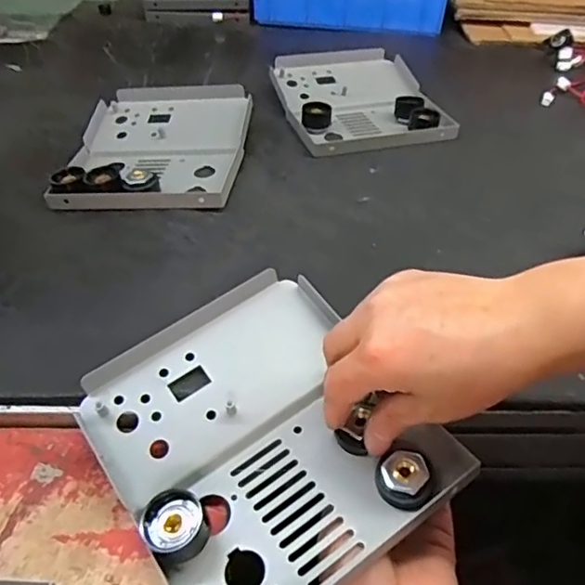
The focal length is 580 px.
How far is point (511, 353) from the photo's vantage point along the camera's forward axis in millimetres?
248

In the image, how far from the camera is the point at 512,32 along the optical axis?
838 millimetres

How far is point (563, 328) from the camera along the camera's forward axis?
0.797ft

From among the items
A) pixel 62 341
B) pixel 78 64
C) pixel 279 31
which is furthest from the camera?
pixel 279 31

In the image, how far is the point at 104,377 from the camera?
1.123 ft

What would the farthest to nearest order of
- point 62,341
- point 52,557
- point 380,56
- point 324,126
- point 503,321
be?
point 380,56, point 324,126, point 62,341, point 52,557, point 503,321

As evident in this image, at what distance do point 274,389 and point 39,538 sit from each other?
0.475 feet

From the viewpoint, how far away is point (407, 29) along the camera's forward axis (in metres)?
0.856

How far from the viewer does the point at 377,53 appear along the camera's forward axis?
0.690m

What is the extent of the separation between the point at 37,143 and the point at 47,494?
42.3cm

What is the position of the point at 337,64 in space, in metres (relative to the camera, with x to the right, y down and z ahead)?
(0.053, -0.267, 0.680)

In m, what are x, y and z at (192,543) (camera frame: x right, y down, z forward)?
(-0.050, 0.125, 0.288)

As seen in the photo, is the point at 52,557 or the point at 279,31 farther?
the point at 279,31

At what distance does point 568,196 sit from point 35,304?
0.447 m

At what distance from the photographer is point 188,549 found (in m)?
0.285

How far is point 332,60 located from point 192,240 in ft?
1.159

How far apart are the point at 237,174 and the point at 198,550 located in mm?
336

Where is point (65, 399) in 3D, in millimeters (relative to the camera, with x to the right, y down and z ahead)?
(-135, 64, 345)

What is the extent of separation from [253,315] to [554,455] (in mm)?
219

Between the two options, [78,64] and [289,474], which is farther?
[78,64]

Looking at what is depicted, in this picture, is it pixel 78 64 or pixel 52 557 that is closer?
pixel 52 557

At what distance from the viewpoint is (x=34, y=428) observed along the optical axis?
13.70 inches

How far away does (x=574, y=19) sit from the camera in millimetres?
832
